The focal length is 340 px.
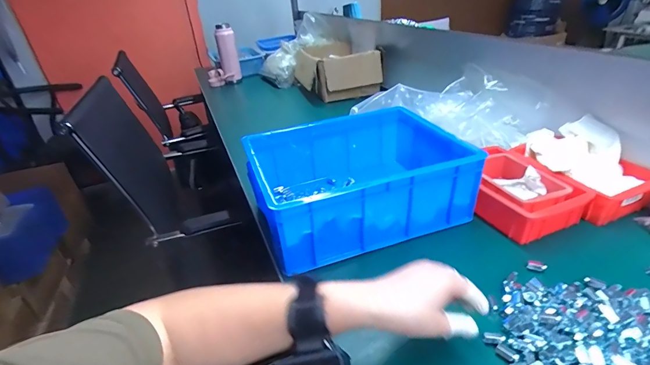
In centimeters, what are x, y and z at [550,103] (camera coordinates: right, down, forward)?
(44.3, -15.6, 67.6)

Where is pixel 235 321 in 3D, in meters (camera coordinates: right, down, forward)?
(-0.085, 0.133, 0.329)

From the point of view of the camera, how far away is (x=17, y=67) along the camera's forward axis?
207.4 cm

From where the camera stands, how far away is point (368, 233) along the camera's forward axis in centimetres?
52.0

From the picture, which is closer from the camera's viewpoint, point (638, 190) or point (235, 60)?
point (638, 190)

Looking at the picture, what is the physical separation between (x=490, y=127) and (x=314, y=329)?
570 millimetres

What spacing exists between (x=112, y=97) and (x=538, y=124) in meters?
1.129

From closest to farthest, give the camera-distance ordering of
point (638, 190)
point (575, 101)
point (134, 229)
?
point (638, 190) < point (575, 101) < point (134, 229)

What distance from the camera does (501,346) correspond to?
0.379 m

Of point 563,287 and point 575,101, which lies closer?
point 563,287

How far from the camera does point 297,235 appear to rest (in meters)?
0.472

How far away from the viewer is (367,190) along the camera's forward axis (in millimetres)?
472

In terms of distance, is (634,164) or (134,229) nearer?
(634,164)

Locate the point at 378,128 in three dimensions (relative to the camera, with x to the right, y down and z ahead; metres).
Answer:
(0.112, -0.113, 0.722)

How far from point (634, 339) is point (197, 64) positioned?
8.851ft

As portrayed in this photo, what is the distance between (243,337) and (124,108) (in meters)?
1.029

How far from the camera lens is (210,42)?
96.78 inches

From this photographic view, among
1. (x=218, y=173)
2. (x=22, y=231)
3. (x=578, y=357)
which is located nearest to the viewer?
(x=578, y=357)

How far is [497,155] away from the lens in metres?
0.661

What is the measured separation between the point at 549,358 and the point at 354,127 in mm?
494

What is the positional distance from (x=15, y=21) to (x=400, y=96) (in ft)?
8.377

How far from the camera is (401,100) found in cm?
79.8

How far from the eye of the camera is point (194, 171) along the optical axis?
5.112 feet
